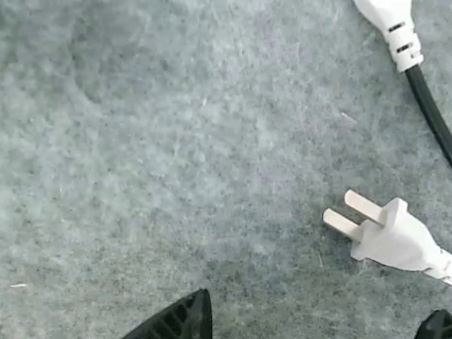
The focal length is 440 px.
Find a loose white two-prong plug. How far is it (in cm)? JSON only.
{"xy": [395, 237], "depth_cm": 13.8}
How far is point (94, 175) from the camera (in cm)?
13.7
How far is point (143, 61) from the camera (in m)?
0.14
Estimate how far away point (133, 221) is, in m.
0.14
